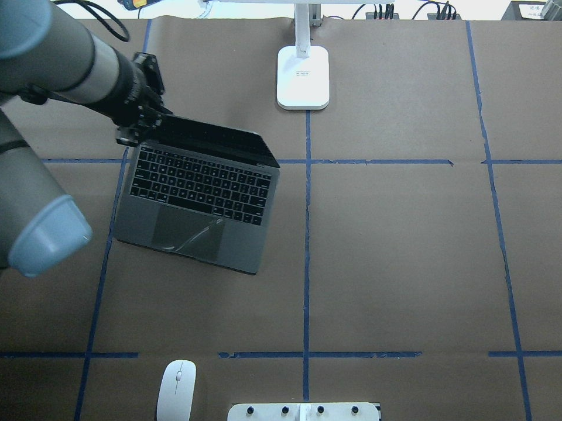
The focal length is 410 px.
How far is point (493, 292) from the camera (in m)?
0.800
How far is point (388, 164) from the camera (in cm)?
89.5
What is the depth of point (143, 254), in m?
0.819
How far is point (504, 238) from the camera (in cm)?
83.6
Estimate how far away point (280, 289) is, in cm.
79.7
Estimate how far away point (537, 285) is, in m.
0.804
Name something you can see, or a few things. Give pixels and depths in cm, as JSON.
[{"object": "silver metal cylinder", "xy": [553, 10], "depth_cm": 106.9}]
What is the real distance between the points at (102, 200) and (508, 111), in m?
0.920
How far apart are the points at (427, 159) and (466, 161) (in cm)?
8.5
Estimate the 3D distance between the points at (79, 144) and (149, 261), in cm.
32.4
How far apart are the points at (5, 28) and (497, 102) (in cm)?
92.9
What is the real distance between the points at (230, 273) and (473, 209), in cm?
51.9
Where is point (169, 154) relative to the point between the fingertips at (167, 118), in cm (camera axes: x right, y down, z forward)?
-6.5, 2.9, 18.9
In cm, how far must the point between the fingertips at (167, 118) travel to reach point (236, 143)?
20.2
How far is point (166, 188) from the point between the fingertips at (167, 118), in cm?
22.3
